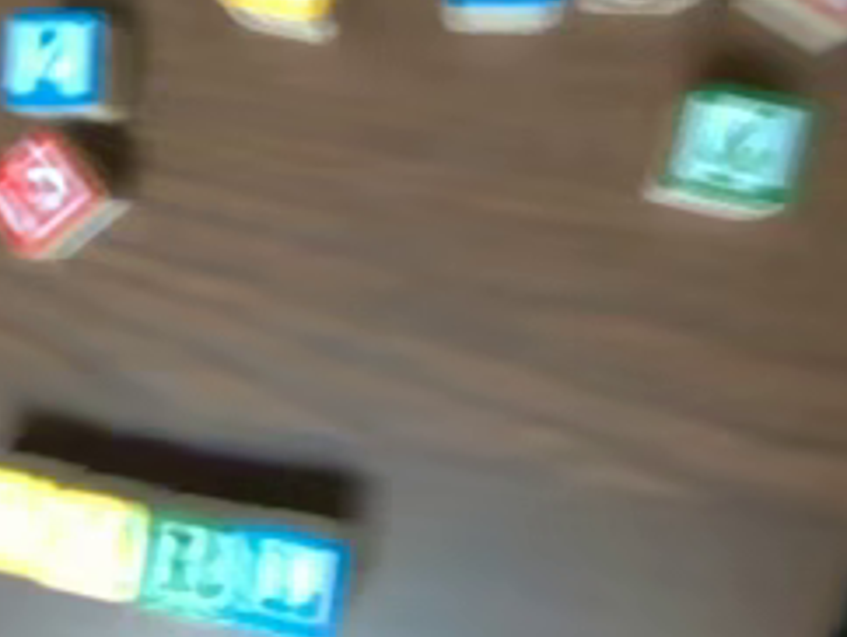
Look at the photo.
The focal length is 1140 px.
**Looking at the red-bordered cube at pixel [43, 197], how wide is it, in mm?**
The red-bordered cube at pixel [43, 197] measures 35 millimeters across.

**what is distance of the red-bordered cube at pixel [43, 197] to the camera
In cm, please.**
The red-bordered cube at pixel [43, 197] appears at a camera distance of 35.2 centimeters.

